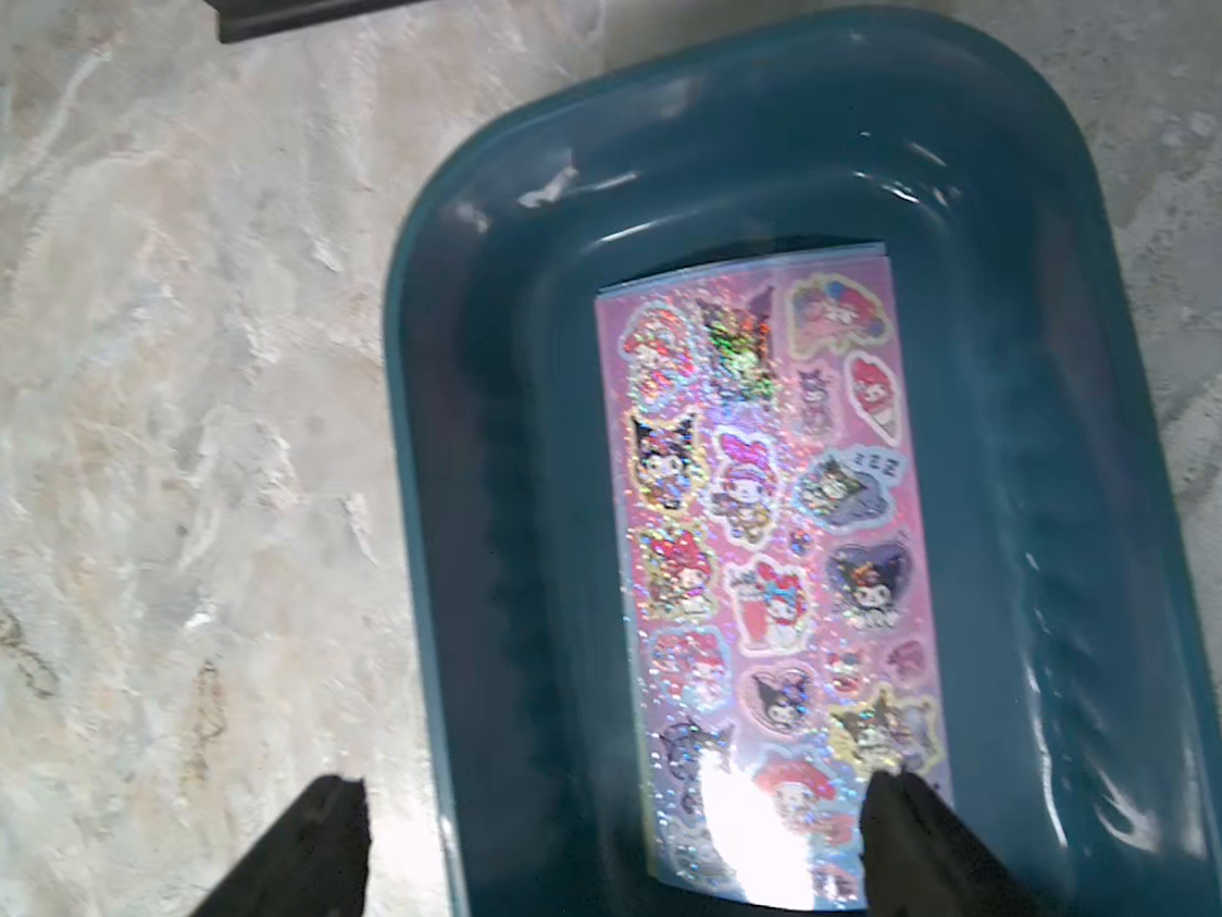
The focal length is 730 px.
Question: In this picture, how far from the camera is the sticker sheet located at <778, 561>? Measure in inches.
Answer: The sticker sheet located at <778, 561> sits about 8.3 inches away.

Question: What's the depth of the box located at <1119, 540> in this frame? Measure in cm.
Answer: It's 16.1 centimeters away.

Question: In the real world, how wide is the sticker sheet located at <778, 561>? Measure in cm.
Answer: Maybe 8.6 centimeters.

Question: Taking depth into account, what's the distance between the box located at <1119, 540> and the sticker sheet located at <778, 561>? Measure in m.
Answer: Looks like 0.082 meters.

